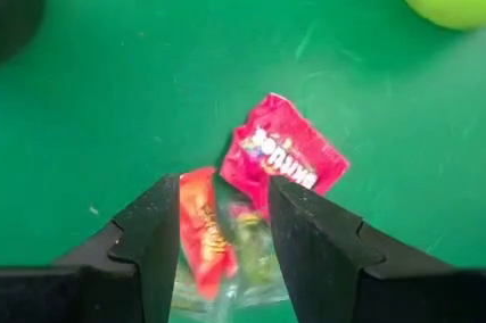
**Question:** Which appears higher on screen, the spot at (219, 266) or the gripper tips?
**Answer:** The gripper tips are higher in the picture.

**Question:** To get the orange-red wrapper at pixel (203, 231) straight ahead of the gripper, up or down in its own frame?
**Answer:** To aim directly at the orange-red wrapper at pixel (203, 231), the end effector must shift, in its own frame, down.

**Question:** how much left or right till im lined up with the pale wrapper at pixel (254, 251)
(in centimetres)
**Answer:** Compared with the fingertips, the pale wrapper at pixel (254, 251) sits off to the side by 3.2 cm right.

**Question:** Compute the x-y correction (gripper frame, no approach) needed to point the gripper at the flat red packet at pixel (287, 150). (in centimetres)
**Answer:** The alignment correction needed for the flat red packet at pixel (287, 150) in the tool frame is 5.6 cm right and 4.8 cm down.

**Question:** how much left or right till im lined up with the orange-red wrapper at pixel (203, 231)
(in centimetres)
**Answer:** Compared with the fingertips, the orange-red wrapper at pixel (203, 231) sits off to the side by 0.4 cm left.

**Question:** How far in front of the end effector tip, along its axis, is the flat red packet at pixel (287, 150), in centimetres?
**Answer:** Depth-wise, along the approach, the flat red packet at pixel (287, 150) lies in front of the fingers by 14.0 cm.

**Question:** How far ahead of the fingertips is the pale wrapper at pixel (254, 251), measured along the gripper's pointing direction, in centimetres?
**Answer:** The pale wrapper at pixel (254, 251) lies ahead of the gripper tips, along the gripper axis, by 11.1 cm.

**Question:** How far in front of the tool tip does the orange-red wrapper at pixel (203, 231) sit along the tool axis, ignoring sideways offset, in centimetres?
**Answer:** The axial distance from the jaws to the orange-red wrapper at pixel (203, 231) is 10.2 cm.

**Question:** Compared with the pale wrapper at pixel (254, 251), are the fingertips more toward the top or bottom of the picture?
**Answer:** The fingertips are closer to the top edge than the pale wrapper at pixel (254, 251).

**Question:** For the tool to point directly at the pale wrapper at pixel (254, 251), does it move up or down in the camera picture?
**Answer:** In the camera picture, the jaws need to travel toward the pale wrapper at pixel (254, 251) by going down.

